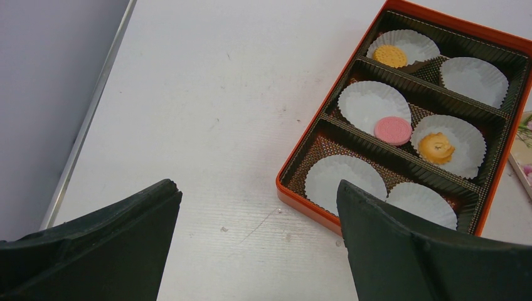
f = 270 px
How much does the wrist need to advance for the fingertips to be even with the orange box at (x=290, y=196)?
A: 2 centimetres
B: 4 centimetres
C: 12 centimetres
D: 7 centimetres
D
In image terms, is the orange box at (x=290, y=196) left of the end effector?
A: No
B: Yes
A
